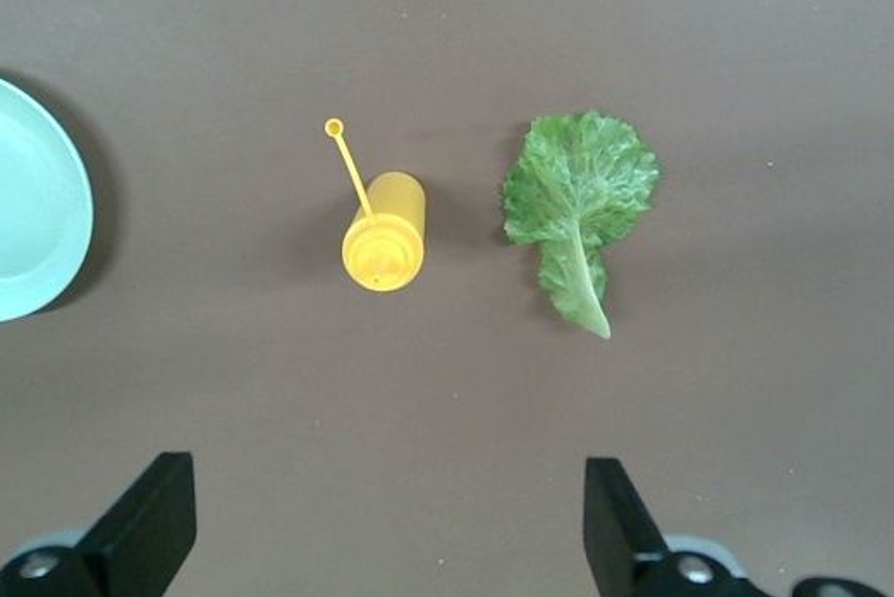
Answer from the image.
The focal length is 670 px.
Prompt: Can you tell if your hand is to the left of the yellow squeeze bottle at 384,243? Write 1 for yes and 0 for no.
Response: 0

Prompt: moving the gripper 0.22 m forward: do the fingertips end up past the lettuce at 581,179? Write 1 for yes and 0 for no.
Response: 0

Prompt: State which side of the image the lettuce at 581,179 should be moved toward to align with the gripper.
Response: Left

